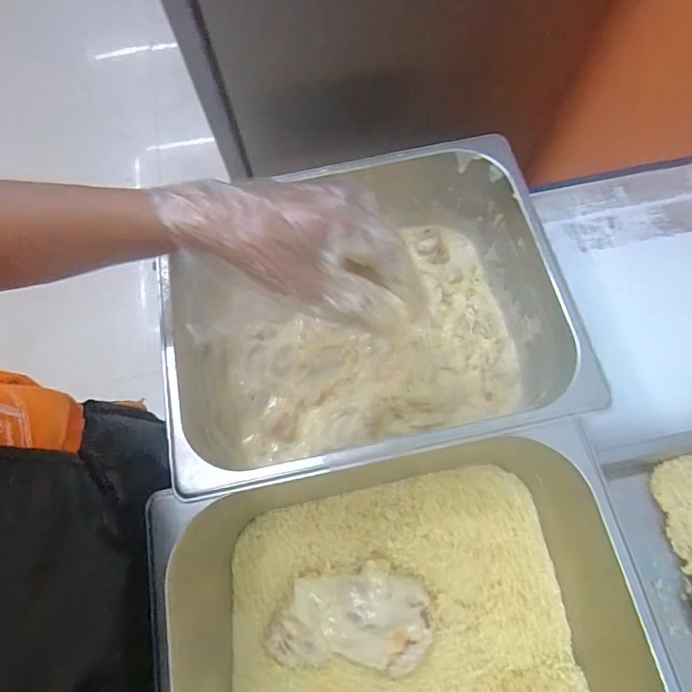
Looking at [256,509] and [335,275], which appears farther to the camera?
[256,509]

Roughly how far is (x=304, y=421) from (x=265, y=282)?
0.189 metres

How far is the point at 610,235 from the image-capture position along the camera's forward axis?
549 millimetres

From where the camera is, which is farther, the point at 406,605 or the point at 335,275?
the point at 406,605

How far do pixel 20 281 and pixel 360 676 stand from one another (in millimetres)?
409

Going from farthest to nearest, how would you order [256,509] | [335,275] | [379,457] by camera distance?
[256,509] → [379,457] → [335,275]

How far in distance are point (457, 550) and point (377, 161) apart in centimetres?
35.6

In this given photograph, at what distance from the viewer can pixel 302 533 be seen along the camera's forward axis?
0.443 m

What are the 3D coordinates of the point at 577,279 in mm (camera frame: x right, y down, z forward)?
(259, -74, 533)

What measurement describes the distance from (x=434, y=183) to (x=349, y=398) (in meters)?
0.222

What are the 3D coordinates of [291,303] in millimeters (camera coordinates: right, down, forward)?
(-34, -27, 298)

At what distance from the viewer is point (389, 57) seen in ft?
3.370

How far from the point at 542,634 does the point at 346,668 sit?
0.169 meters

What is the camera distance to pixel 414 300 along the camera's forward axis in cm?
32.6

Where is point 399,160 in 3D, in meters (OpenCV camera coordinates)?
(0.049, -0.169, 0.435)

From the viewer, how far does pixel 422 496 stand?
17.49 inches

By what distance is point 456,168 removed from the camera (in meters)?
0.441

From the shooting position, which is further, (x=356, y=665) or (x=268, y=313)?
(x=356, y=665)

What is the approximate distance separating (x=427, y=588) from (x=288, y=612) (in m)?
0.123

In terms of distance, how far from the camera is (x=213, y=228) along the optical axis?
0.920 feet

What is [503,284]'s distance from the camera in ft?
1.495

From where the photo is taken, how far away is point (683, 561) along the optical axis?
42.8cm

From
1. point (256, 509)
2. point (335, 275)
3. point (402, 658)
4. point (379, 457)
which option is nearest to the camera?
point (335, 275)
